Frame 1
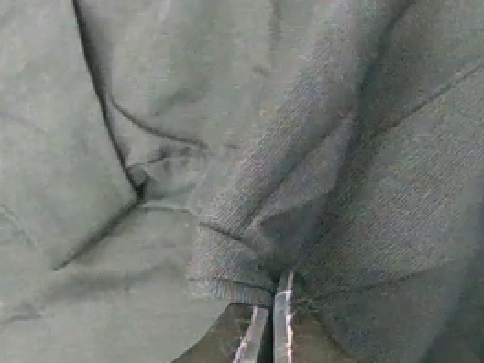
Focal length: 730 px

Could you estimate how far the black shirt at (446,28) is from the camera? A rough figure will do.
207 millimetres
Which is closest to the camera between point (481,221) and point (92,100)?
point (481,221)
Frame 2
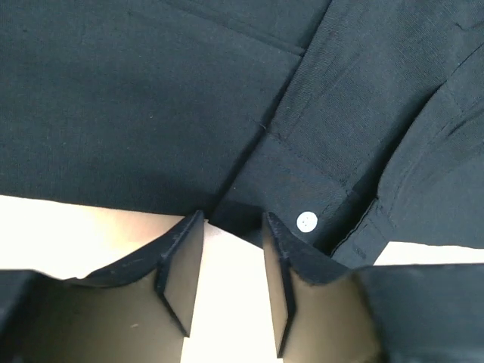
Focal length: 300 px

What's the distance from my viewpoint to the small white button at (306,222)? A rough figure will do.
166 millimetres
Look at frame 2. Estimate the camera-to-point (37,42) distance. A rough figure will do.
104 millimetres
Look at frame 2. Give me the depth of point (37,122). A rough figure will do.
117 millimetres
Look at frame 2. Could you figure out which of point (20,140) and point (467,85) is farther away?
point (467,85)
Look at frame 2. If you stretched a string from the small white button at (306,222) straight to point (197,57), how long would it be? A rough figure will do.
102 millimetres
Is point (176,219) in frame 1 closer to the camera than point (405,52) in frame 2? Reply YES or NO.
NO
